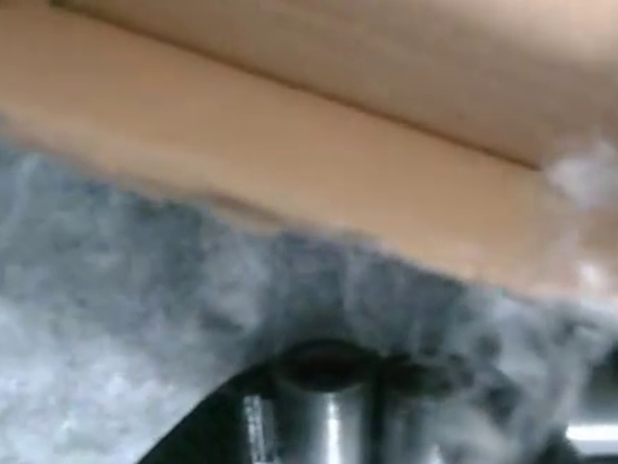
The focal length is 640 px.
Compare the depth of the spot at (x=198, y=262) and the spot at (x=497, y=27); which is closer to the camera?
The spot at (x=497, y=27).
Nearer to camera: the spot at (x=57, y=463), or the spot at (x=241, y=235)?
The spot at (x=241, y=235).
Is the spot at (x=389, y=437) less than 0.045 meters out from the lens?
No.
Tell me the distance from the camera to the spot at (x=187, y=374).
~0.119 meters.
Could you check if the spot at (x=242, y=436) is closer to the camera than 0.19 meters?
Yes.
